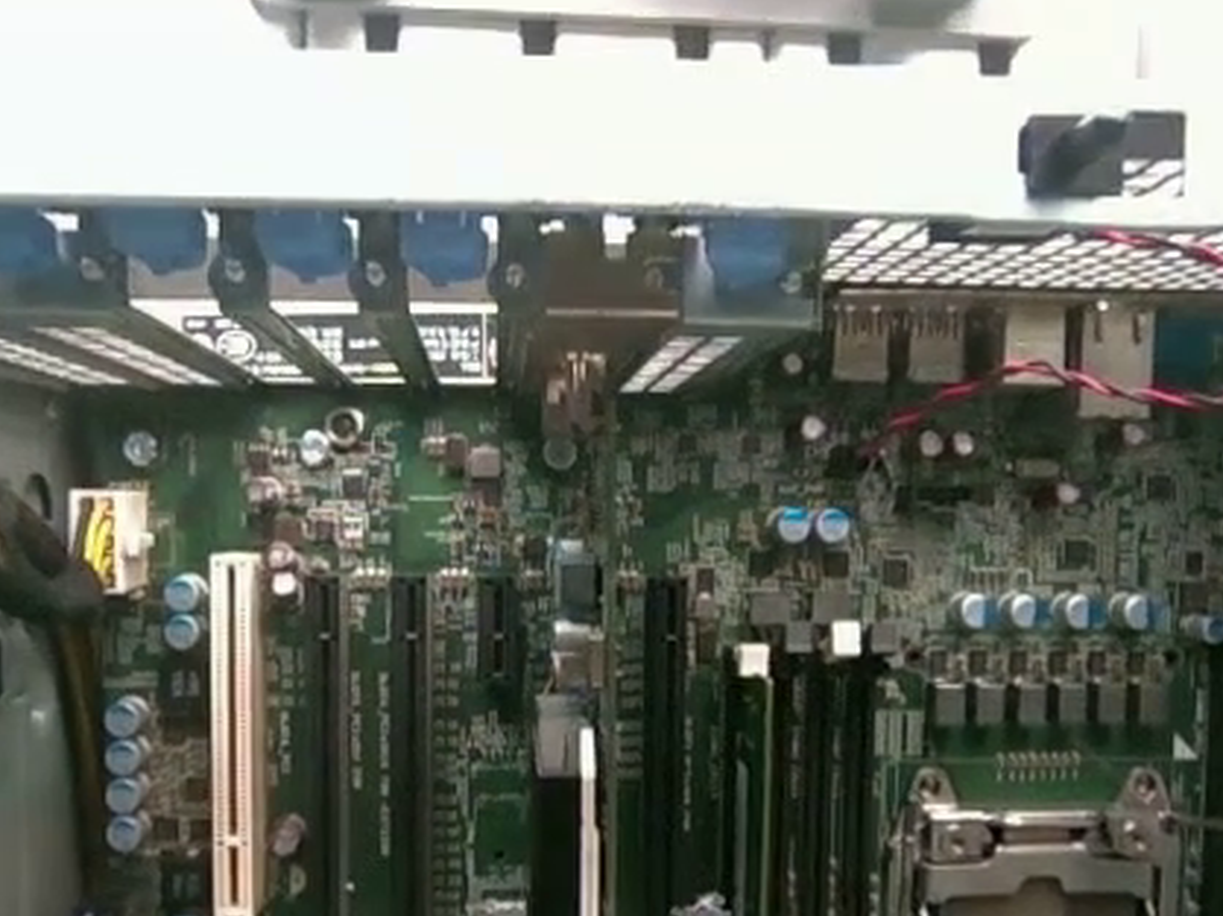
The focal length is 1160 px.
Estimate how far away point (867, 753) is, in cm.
28.0
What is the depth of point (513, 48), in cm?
29.3
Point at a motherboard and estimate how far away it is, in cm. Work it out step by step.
Pixel: (495, 695)
Edge pixels: (111, 848), (1220, 732)
Apparent size = sqrt((1220 - 111)^2 + (848 - 732)^2) = 1115 px
True size: about 27.6 cm
Distance = focal length * true size / apparent size = 1160 * 27.6 / 1115 = 28.7 cm
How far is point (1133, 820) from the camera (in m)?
0.286
